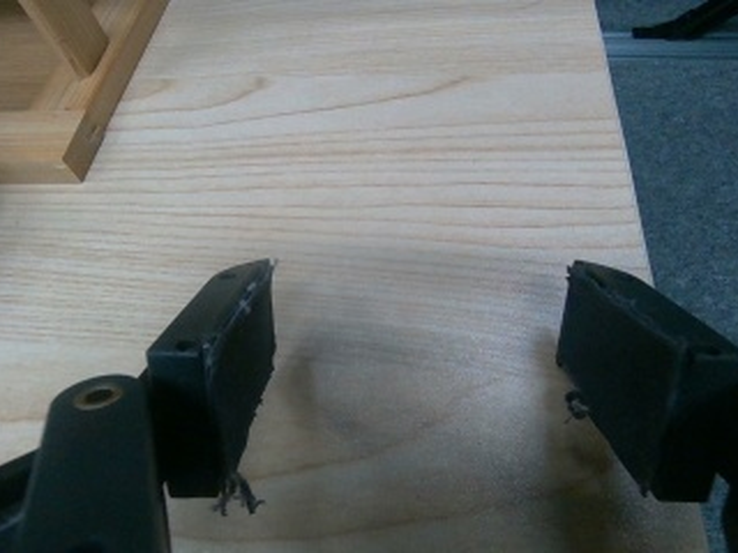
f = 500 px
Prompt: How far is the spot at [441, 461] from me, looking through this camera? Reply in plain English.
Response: 100 mm or so.

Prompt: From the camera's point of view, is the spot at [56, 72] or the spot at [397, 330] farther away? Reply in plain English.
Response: I think the spot at [56, 72].

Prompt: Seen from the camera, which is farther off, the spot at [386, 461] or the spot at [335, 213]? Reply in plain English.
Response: The spot at [335, 213], it's more distant.

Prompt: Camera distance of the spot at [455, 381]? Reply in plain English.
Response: It's roughly 108 mm from the lens.

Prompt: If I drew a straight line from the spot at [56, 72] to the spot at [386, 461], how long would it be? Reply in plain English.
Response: Close to 159 mm.

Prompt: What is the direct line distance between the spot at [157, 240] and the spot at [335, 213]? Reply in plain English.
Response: Around 48 mm.

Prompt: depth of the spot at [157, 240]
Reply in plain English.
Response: It's about 134 mm away.

